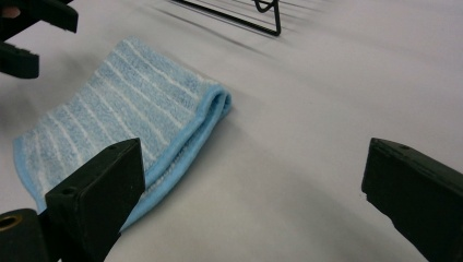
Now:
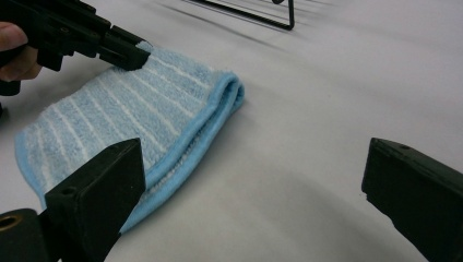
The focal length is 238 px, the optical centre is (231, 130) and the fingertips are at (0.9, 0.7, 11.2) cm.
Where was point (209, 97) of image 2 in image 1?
[197, 108]
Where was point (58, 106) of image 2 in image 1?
[53, 113]
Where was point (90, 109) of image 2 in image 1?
[83, 116]
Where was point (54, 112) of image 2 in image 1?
[49, 119]
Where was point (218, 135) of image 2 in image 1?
[205, 145]
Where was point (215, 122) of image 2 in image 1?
[202, 133]
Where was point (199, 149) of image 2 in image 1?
[186, 157]
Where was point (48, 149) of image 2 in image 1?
[45, 154]
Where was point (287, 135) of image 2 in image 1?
[271, 141]
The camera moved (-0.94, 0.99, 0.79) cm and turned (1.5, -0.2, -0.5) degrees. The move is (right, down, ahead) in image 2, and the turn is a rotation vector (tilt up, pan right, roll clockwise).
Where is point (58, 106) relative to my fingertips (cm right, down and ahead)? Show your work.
In image 1: (53, 113)
Lens distortion: small
With the camera's turn undone = (53, 113) rotated by (-1.5, 0.2, 0.5) degrees = (55, 118)
Disparity in y = 118 − 106 = 12 px
Pixels from centre = 118 − 130 = -12 px
Depth = (focal length × move down − pixels from centre × move ahead) / disparity = (238 × 0.99 − (-12) × 0.79) / 12 = (235.62 − (-9.48)) / 12 = 245.1 / 12 = 20.4 cm
Right of the camera = (x − centre x) × depth / focal length = (58 − 231) × 20.4 / 238 = -14.8 cm
Down from the camera = (y − centre y) × depth / focal length = (106 − 130) × 20.4 / 238 = -2.1 cm
From the fingertips = (right, down, depth) − fingertips = (-14.8, -2.1, 20.4) − (0.9, 0.7, 11.2) = (-15.7, -2.8, 9.2) cm
Would closing now pinch that exact spot? no
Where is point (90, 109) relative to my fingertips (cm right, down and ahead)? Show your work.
In image 1: (83, 116)
Lens distortion: small
With the camera's turn undone = (83, 116) rotated by (-1.5, 0.2, 0.5) degrees = (84, 121)
Disparity in y = 121 − 109 = 12 px
Pixels from centre = 121 − 130 = -9 px
Depth = (focal length × move down − pixels from centre × move ahead) / disparity = (238 × 0.99 − (-9) × 0.79) / 12 = (235.62 − (-7.11)) / 12 = 242.73 / 12 = 20.2 cm
Right of the camera = (x − centre x) × depth / focal length = (90 − 231) × 20.2 / 238 = -12.0 cm
Down from the camera = (y − centre y) × depth / focal length = (109 − 130) × 20.2 / 238 = -1.8 cm
From the fingertips = (right, down, depth) − fingertips = (-12.0, -1.8, 20.2) − (0.9, 0.7, 11.2) = (-12.9, -2.5, 9.0) cm
Would closing now pinch that exact spot? no
